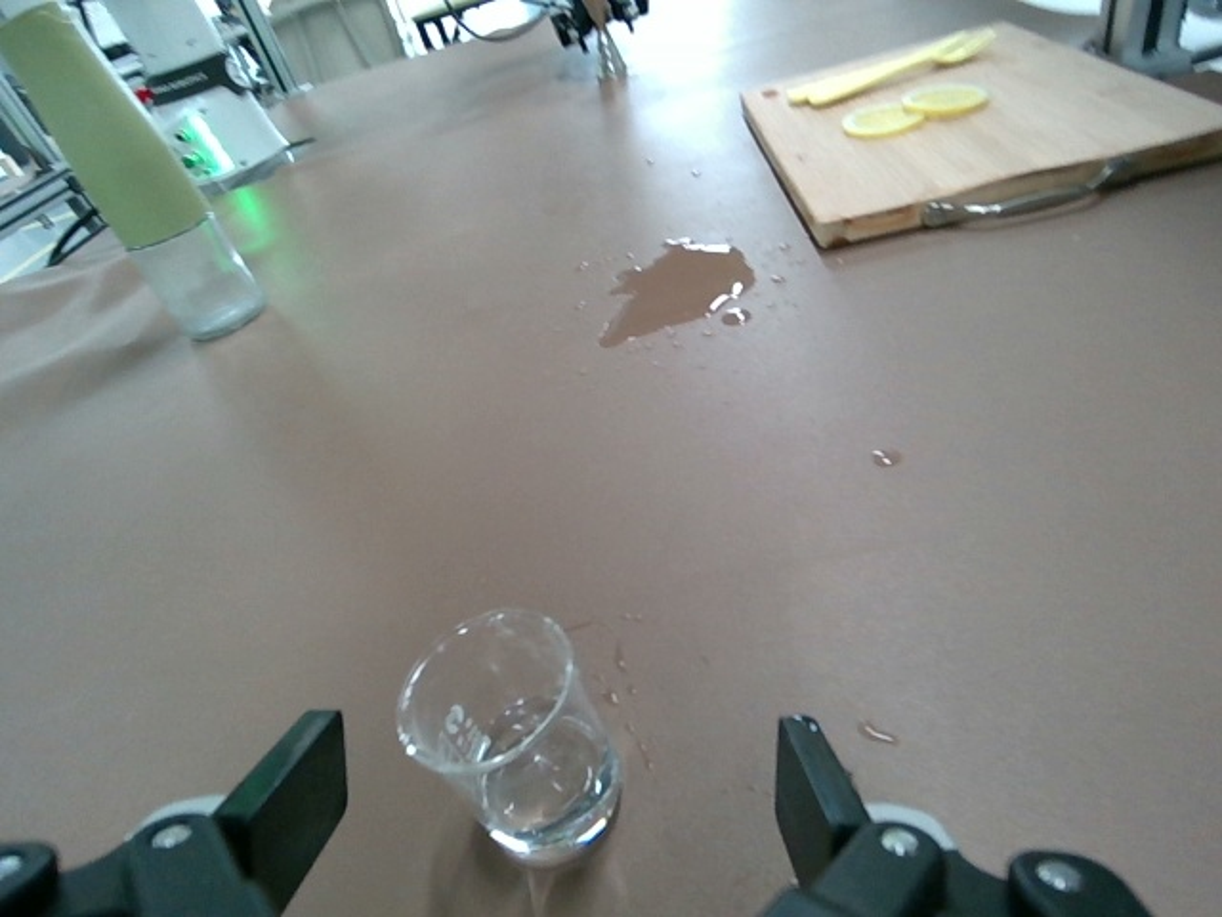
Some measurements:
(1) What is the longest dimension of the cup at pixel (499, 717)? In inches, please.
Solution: 2.8 in.
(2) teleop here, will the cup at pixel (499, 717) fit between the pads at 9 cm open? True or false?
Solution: True.
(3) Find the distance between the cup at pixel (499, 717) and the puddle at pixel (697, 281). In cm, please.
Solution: 31.3 cm.
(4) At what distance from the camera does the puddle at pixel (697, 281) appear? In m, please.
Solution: 0.461 m.
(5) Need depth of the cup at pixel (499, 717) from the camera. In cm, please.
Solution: 23.0 cm.
